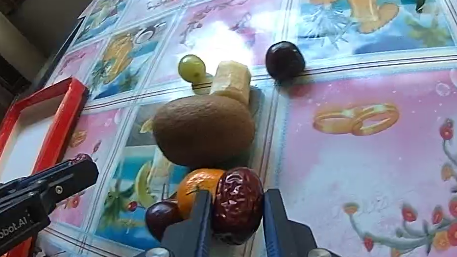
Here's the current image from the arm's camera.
With the camera at the origin and axes x right, y down, z forward, what are the coordinates of the dark cherry in cm? (3.3, -4.2, 20.0)
x, y, z in cm of the green grape relative to the camera (x right, y down, z forward)? (-3.6, -4.5, 24.1)
What would the coordinates of the brown kiwi be in the camera's reference frame (x right, y down, z forward), in cm? (-1.8, 0.4, 17.0)
Tell me the x, y and z of the dark plum as seen from the camera, in cm, with x right, y down, z forward. (-4.2, 5.4, 16.3)
